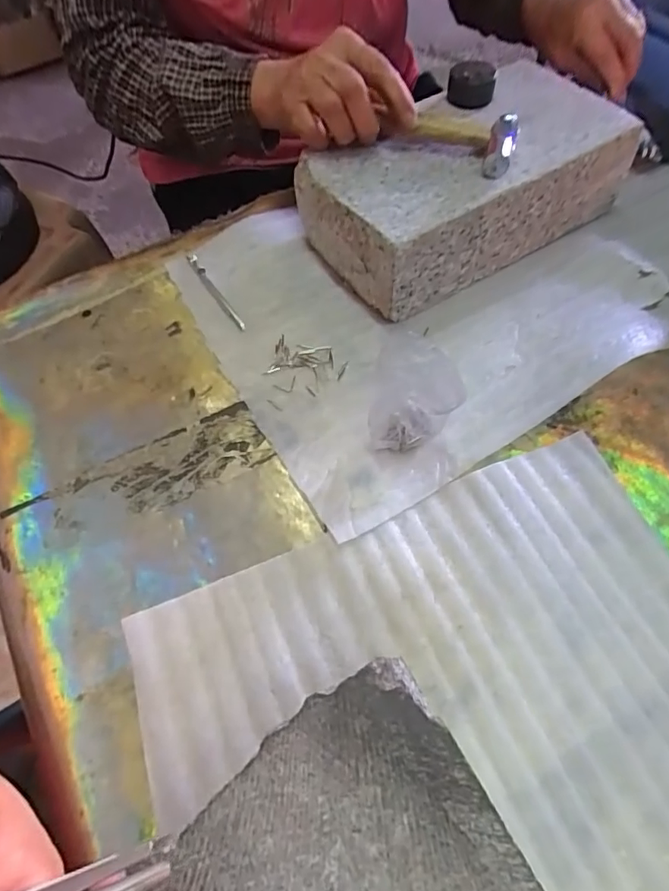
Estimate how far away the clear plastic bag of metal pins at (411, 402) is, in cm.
32.5
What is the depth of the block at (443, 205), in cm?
43.5
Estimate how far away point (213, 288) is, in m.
0.44
